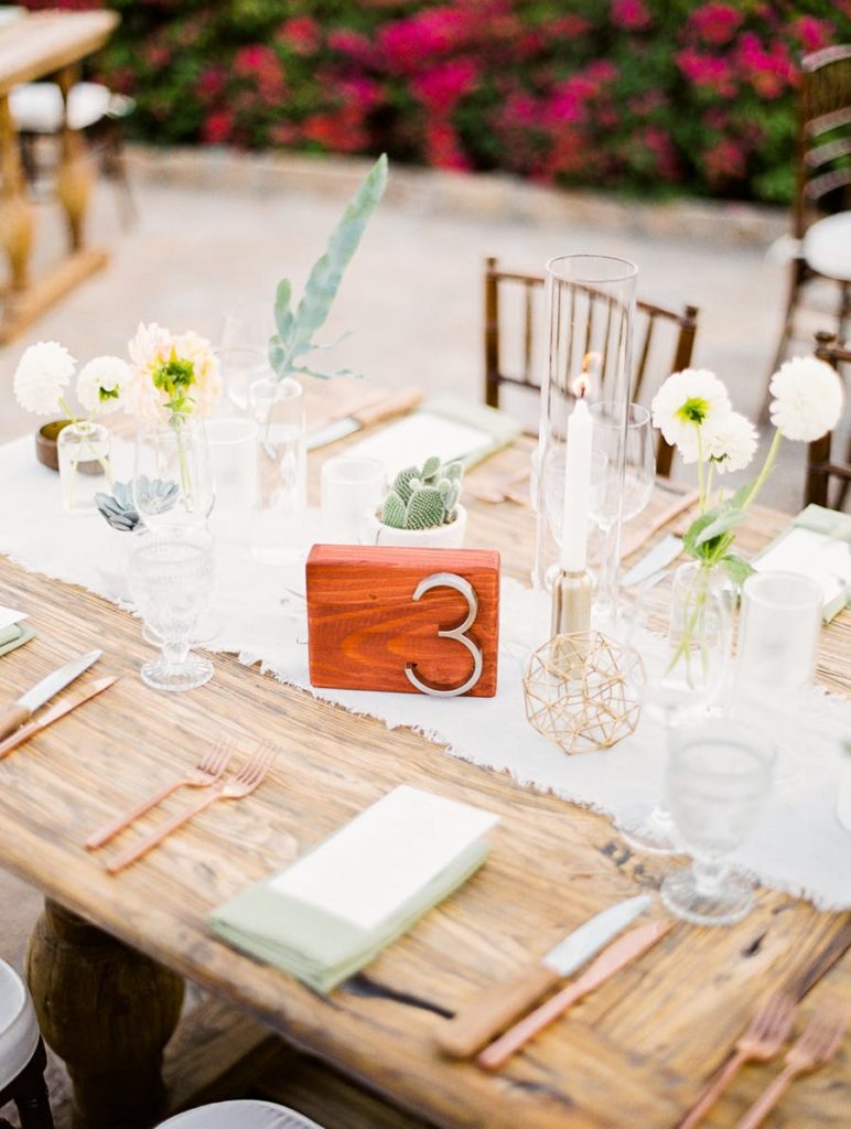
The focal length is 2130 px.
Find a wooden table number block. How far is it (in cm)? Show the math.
Location: (405, 620)
Edge pixels: (308, 606), (497, 631)
Size in the image = sqrt((497 - 308)^2 + (631 - 606)^2) = 191 px
Physical size ≈ 15.6 cm
Distance = focal length * physical size / size in the image = 2130 * 15.6 / 191 = 174.0 cm
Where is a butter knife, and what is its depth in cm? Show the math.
Location: (534, 980)
Edge pixels: (443, 1050), (647, 896)
Size in the image = sqrt((647 - 443)^2 + (1050 - 896)^2) = 256 px
Physical size ≈ 17.1 cm
Distance = focal length * physical size / size in the image = 2130 * 17.1 / 256 = 142.3 cm
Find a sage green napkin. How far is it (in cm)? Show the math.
Location: (366, 900)
Edge pixels: (248, 952), (489, 814)
Size in the image = sqrt((489 - 248)^2 + (952 - 814)^2) = 278 px
Physical size ≈ 19.6 cm
Distance = focal length * physical size / size in the image = 2130 * 19.6 / 278 = 150.2 cm
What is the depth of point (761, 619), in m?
1.632
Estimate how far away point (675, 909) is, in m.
1.517
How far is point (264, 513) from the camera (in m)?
1.991
